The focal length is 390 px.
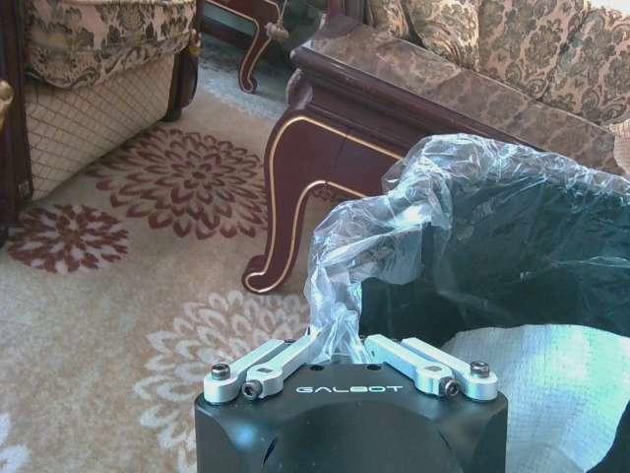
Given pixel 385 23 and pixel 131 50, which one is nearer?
pixel 131 50

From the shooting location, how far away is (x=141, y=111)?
1048mm

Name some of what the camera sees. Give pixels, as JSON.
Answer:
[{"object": "clear liner", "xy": [394, 226]}]

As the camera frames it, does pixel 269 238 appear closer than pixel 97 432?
No

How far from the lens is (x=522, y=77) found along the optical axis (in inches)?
79.65

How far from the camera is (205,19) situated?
2.275m

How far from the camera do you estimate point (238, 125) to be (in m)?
1.484

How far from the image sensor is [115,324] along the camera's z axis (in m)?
0.672

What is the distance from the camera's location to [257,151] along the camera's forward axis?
4.473 feet

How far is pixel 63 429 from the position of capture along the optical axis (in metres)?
0.528

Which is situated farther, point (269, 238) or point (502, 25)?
point (502, 25)

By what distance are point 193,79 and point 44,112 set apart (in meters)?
0.680

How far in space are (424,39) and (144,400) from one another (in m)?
1.790

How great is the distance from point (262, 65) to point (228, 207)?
4.934ft

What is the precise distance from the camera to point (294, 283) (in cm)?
90.5

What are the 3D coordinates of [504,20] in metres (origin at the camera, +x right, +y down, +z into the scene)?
(0.947, -1.122, 1.924)

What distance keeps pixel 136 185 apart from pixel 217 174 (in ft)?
0.808

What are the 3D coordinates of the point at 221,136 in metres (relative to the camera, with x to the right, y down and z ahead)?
(-0.331, -0.374, 1.354)
